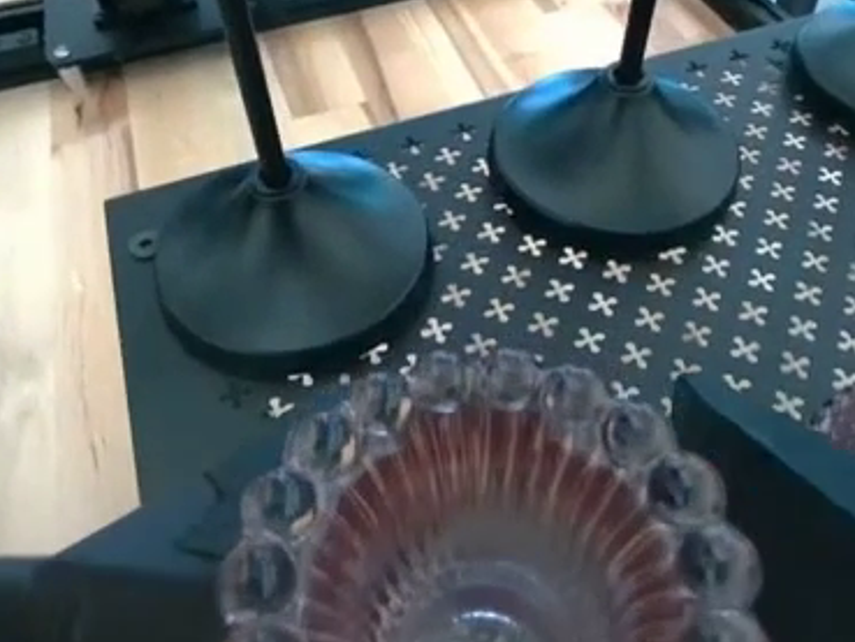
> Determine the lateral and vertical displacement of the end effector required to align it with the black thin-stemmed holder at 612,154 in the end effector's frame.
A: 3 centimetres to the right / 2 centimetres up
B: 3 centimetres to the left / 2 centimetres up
A
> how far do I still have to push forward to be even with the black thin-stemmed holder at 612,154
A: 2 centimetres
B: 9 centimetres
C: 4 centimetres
B
